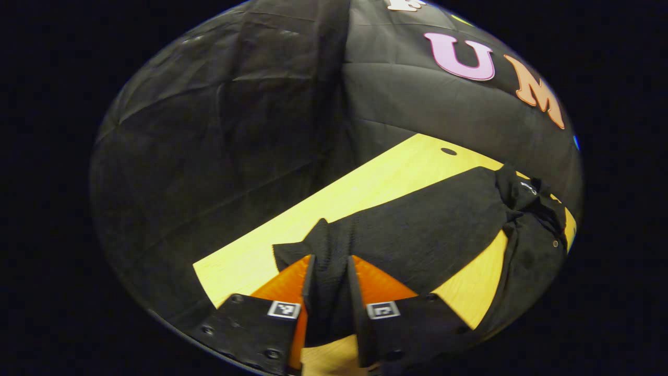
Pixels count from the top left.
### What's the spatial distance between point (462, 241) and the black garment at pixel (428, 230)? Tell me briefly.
Measured in 3D, the distance from point (462, 241) to the black garment at pixel (428, 230) is 4.9 centimetres.

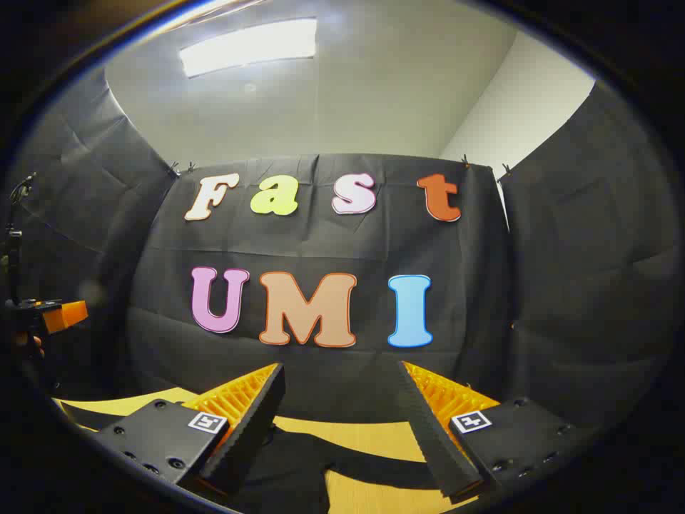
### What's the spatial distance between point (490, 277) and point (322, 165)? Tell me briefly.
Measured in 3D, the distance from point (490, 277) to point (322, 165) is 95.1 centimetres.

